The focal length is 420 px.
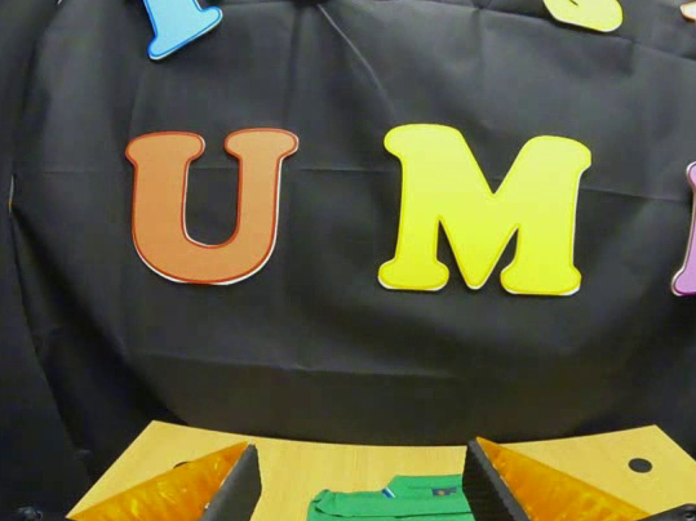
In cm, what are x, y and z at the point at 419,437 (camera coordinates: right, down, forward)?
(13.0, 37.3, 69.4)

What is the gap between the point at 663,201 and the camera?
1.862 feet

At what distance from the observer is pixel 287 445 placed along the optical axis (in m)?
0.692

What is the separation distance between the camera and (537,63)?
1.912 feet

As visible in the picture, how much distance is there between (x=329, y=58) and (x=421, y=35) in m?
0.159

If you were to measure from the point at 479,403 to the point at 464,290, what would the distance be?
0.781 ft

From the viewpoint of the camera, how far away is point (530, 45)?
0.576 metres

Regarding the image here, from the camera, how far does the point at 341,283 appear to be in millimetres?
655

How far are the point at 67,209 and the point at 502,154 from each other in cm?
76.1

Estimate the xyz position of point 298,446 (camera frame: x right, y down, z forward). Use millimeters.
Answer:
(-95, 389, 688)

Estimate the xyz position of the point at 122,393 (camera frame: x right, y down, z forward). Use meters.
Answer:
(-0.463, 0.298, 0.707)

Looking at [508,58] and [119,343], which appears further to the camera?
[119,343]

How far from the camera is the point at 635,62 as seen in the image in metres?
0.568

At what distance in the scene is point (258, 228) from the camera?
0.655 meters

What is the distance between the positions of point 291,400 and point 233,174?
45.2 centimetres

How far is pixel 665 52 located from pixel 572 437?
922mm

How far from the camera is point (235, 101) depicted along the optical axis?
2.088 ft

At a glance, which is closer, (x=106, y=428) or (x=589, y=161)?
(x=589, y=161)

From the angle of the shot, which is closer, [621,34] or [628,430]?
[621,34]

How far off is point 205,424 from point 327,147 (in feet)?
2.043

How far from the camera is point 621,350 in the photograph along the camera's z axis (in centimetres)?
62.0
